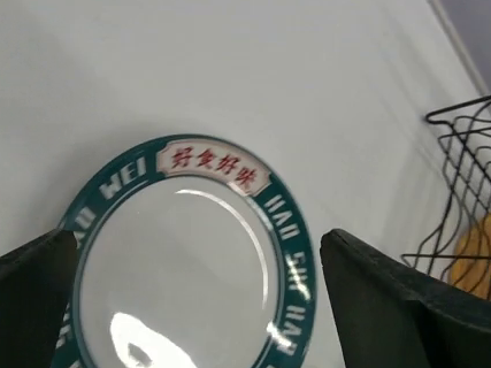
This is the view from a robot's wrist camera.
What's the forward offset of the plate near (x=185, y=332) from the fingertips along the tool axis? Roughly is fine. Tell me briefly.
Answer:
Roughly 27 millimetres ahead of the tips.
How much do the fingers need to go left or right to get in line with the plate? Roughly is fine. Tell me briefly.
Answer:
My estimate is 13 millimetres to the left.
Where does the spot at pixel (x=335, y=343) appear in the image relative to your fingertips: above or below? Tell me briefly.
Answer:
In the image, the spot at pixel (x=335, y=343) is below the fingertips.
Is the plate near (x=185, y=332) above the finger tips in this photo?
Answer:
No.
